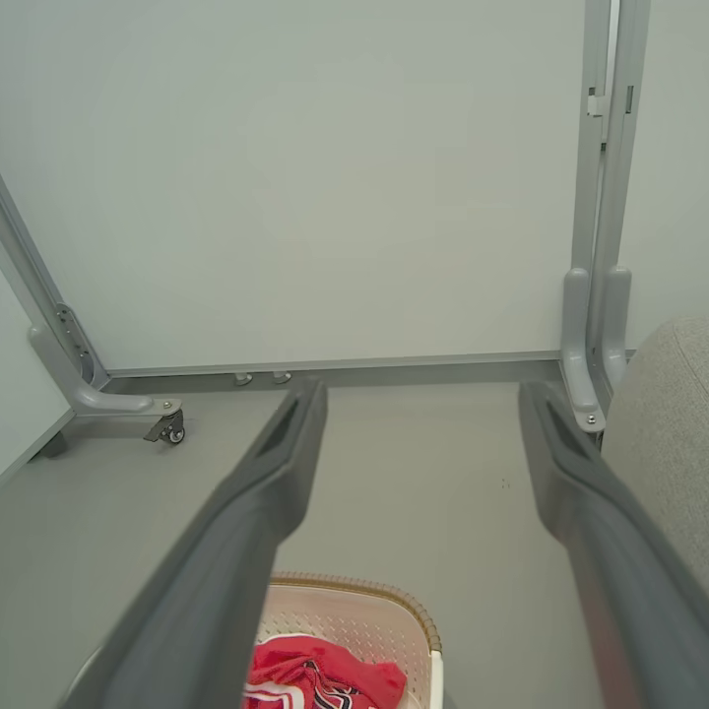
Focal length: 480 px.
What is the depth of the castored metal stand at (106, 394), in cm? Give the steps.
True size ≈ 27.9 cm
Endpoints: (41, 359), (183, 437)
Size in the image = √((183 − 41)² + (437 − 359)²) = 162 px
Depth = focal length × true size / size in the image = 480 × 27.9 / 162 = 82.7 cm
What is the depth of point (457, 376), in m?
0.975
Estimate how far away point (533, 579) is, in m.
0.598
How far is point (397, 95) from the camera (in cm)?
68.9
